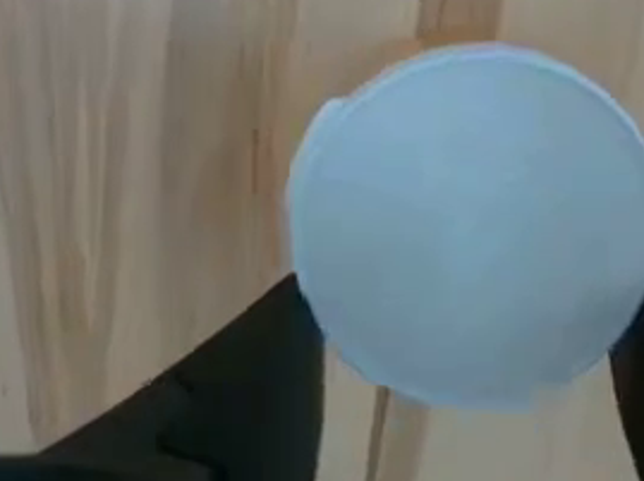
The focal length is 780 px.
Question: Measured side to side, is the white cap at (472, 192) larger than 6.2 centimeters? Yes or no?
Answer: No

